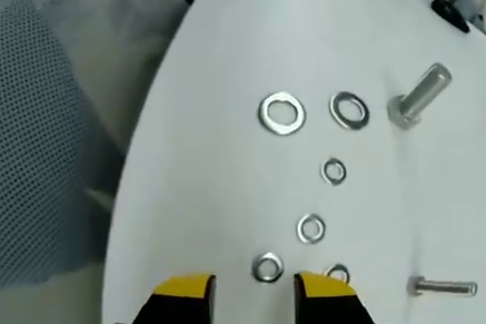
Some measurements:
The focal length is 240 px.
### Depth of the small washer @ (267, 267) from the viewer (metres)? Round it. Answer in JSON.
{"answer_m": 0.13}

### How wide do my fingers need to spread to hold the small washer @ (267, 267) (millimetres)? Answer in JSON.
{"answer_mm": 19}

